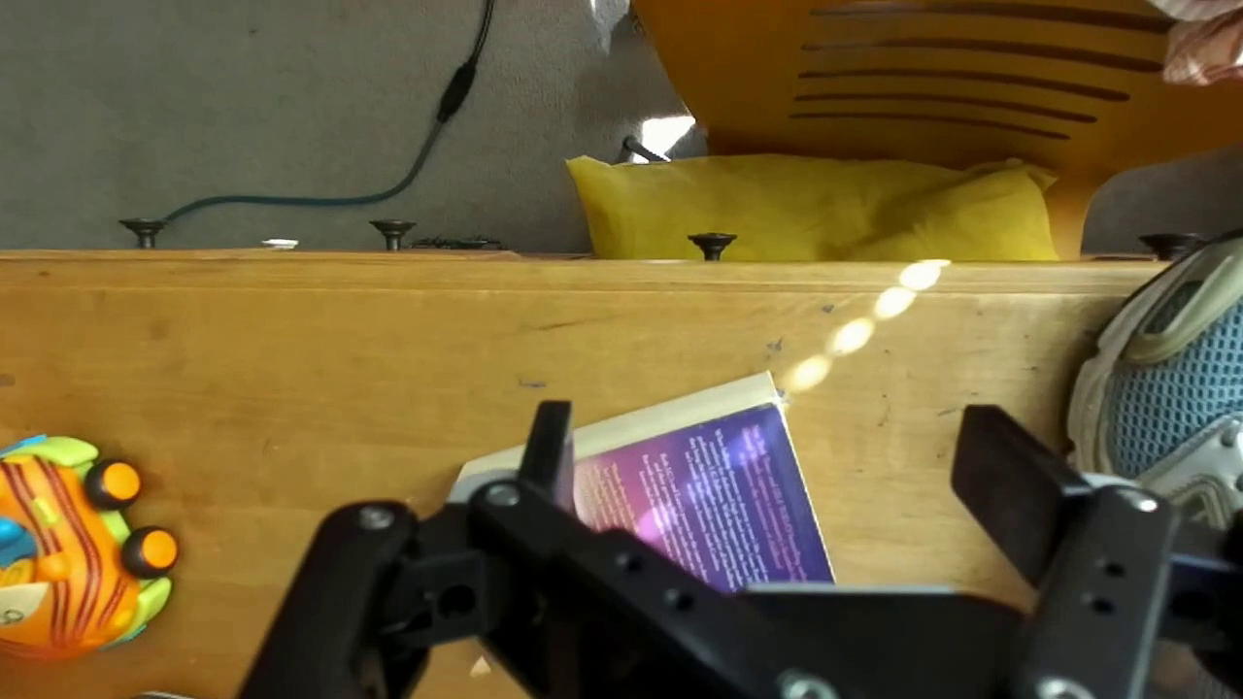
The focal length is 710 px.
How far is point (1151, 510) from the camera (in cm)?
11.2
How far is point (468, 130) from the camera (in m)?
1.104
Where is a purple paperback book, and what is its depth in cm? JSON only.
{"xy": [701, 488], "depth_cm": 34.2}
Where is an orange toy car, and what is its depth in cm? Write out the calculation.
Position in the image: (83, 569)
Opposite edges: (89, 444), (89, 650)
Size in pixels = 650 - 444 = 206 px
Actual size ~ 11.0 cm
Depth = focal length * actual size / size in pixels = 710 * 11.0 / 206 = 37.9 cm
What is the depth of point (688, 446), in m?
0.338
